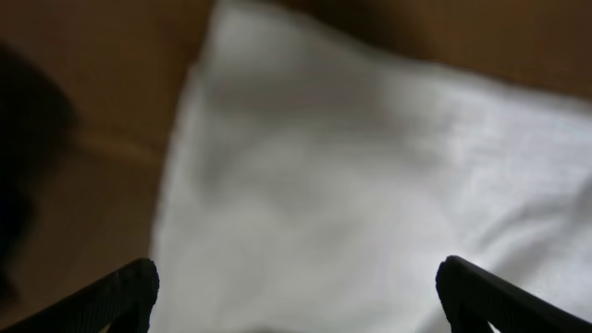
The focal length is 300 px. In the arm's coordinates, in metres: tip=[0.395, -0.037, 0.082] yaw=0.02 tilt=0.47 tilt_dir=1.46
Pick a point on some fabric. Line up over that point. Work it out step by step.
Fabric: pixel (366, 162)
Spot straight below the gripper: (286, 223)
Offset right in the picture: about 0.050 m
Offset up in the picture: about 0.039 m
Picture right, in the arm's axes = (cos(yaw), sin(yaw)) = (cos(0.02), sin(0.02)) = (1.000, 0.020)
Picture up, in the arm's axes = (-sin(yaw), cos(yaw)) = (-0.020, 1.000)
Move = offset right * picture right + offset up * picture up = 0.050 * (1.000, 0.020) + 0.039 * (-0.020, 1.000) = (0.049, 0.040) m
New position = tip + move = (0.395, -0.037) + (0.049, 0.040) = (0.444, 0.003) m
Distance to move = sqrt(0.049^2 + 0.040^2) = 0.063 m
Lined up to begin with (within 0.02 m)? 0.063 >= 0.02, so no
